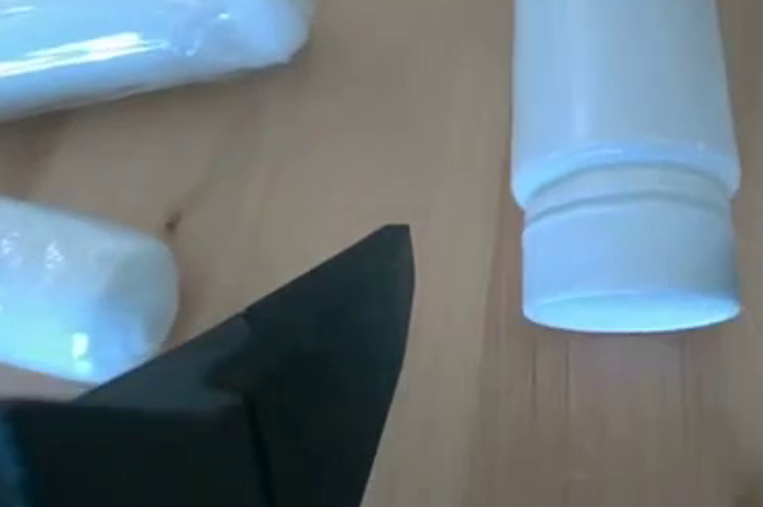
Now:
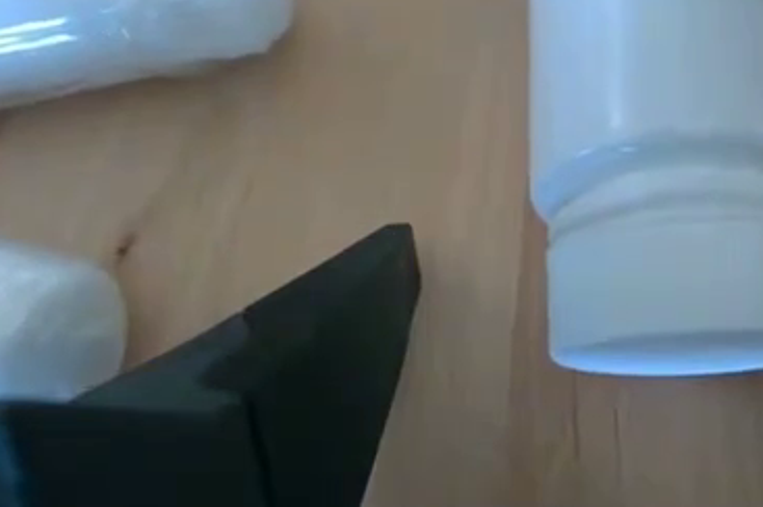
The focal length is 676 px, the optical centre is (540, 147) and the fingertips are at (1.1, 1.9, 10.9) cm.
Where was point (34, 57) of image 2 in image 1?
[98, 67]
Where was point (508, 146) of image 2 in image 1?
[490, 143]
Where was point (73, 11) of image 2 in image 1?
[132, 31]
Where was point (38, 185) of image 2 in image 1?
[95, 171]
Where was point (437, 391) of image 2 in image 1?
[426, 337]
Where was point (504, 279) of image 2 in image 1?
[484, 248]
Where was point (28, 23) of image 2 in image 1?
[95, 41]
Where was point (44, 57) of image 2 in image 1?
[106, 67]
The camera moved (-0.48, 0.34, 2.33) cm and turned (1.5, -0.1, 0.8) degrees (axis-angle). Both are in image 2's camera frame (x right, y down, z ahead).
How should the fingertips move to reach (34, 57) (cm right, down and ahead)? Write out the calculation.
Match in image 1: (98, 67)
Lens distortion: small
With the camera's turn undone = (98, 67) rotated by (-1.5, 0.1, -0.8) degrees = (100, 91)
Parallax in x = 100 - 34 = 66 px
Pixels from centre = 100 - 540 = -440 px
Depth = (focal length * move right - pixels from centre * move ahead) / parallax = (676 * (-0.48) - (-440) * 2.33) / 66 = (-324.48 - (-1025.2)) / 66 = 700.72 / 66 = 10.6 cm
Right of the camera = (x - centre x) * depth / focal length = (34 - 540) * 10.6 / 676 = -7.9 cm
Down from the camera = (y - centre y) * depth / focal length = (57 - 147) * 10.6 / 676 = -1.4 cm
Offset = (right, down, depth) - fingertips = (-7.9, -1.4, 10.6) - (1.1, 1.9, 10.9) = (-9.0, -3.3, -0.3) cm
Would the fingertips close on that exact spot? no
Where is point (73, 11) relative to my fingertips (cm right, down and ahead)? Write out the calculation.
Match in image 1: (132, 31)
Lens distortion: small
With the camera's turn undone = (132, 31) rotated by (-1.5, 0.1, -0.8) degrees = (134, 55)
Parallax in x = 134 - 73 = 61 px
Pixels from centre = 134 - 540 = -406 px
Depth = (focal length * move right - pixels from centre * move ahead) / parallax = (676 * (-0.48) - (-406) * 2.33) / 61 = (-324.48 - (-945.98)) / 61 = 621.5 / 61 = 10.2 cm
Right of the camera = (x - centre x) * depth / focal length = (73 - 540) * 10.2 / 676 = -7.0 cm
Down from the camera = (y - centre y) * depth / focal length = (11 - 147) * 10.2 / 676 = -2.1 cm
Offset = (right, down, depth) - fingertips = (-7.0, -2.1, 10.2) - (1.1, 1.9, 10.9) = (-8.1, -4.0, -0.7) cm
Would the fingertips close on that exact spot? no
